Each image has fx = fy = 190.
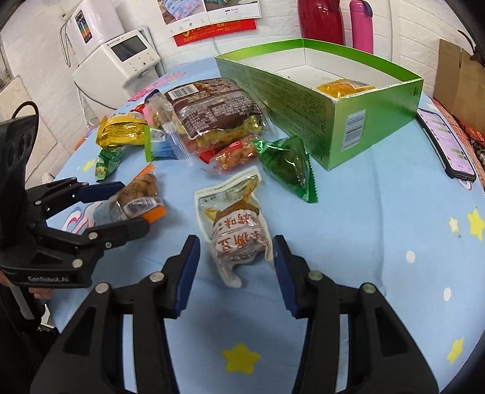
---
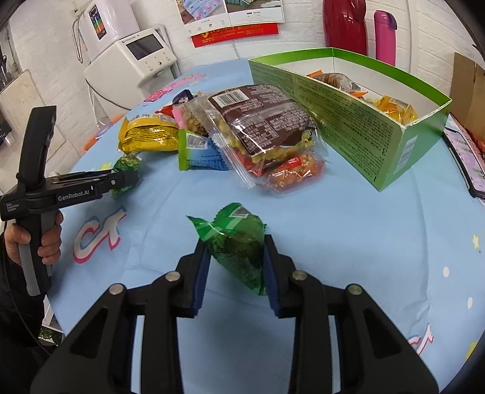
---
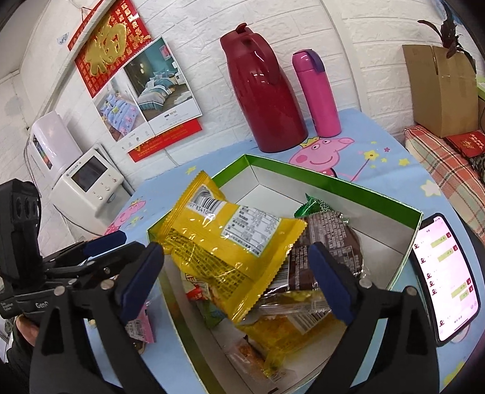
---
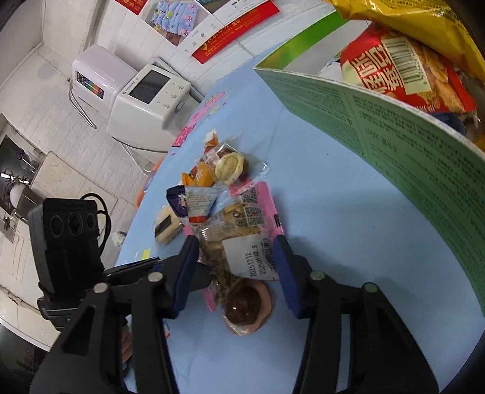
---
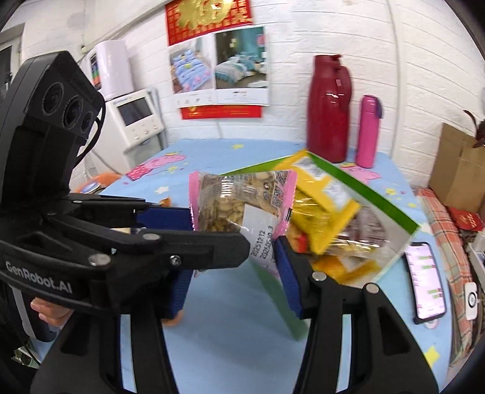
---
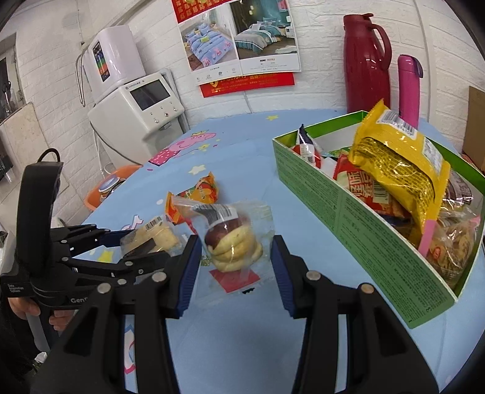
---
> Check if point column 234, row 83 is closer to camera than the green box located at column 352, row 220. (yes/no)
No.
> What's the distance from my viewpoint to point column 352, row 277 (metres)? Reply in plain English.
Close to 0.149 m.
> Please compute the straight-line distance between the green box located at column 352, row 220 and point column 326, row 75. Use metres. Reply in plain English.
0.515 m
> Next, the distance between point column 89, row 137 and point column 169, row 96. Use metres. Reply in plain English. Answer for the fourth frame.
I get 0.603 m.
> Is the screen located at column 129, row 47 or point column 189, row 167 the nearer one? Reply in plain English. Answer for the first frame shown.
Point column 189, row 167, I think.
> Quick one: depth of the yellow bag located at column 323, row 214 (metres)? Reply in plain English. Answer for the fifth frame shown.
It's roughly 0.188 m from the lens.
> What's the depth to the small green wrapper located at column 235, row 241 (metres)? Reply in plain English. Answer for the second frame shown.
Maybe 0.100 m.
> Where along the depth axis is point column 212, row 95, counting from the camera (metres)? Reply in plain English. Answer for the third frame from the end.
About 0.548 m.
